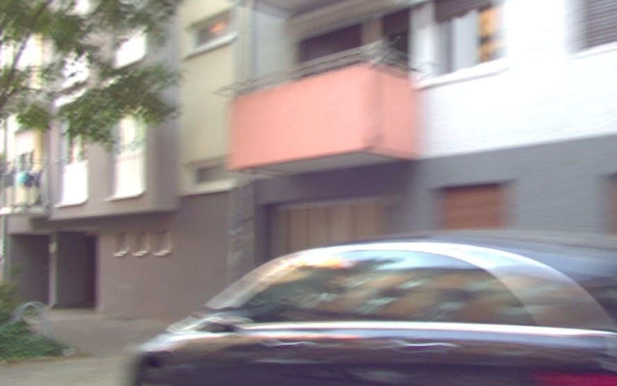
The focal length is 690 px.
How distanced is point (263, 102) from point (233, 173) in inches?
97.8

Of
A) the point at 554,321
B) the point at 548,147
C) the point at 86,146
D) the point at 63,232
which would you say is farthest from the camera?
the point at 63,232

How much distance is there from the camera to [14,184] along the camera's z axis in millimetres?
18165

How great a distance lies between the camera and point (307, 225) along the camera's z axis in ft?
40.0

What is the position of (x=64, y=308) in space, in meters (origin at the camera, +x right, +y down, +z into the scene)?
(-6.48, 3.05, 19.26)

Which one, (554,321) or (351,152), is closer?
(554,321)

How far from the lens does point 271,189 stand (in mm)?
12376

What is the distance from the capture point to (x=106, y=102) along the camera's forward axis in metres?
13.2

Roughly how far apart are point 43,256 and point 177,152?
9.40 meters

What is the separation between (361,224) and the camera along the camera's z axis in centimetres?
1127

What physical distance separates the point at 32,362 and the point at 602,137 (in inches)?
335

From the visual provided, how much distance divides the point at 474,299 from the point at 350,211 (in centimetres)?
802

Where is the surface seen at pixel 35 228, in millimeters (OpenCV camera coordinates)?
(-7369, 982, 19823)

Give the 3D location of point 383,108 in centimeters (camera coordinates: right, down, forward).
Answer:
(102, -110, 933)

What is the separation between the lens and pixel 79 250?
1970 cm

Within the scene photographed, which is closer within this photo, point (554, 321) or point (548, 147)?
point (554, 321)

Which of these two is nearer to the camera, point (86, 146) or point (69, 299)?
point (86, 146)

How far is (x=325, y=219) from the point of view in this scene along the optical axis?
11.8 meters

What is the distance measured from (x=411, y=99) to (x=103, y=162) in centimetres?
869

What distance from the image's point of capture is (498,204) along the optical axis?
8.95m

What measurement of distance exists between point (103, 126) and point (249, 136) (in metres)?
3.89

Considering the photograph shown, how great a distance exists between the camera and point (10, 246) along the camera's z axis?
21.4 meters

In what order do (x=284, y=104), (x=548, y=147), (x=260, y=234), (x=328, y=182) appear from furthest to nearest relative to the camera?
(x=260, y=234)
(x=328, y=182)
(x=284, y=104)
(x=548, y=147)
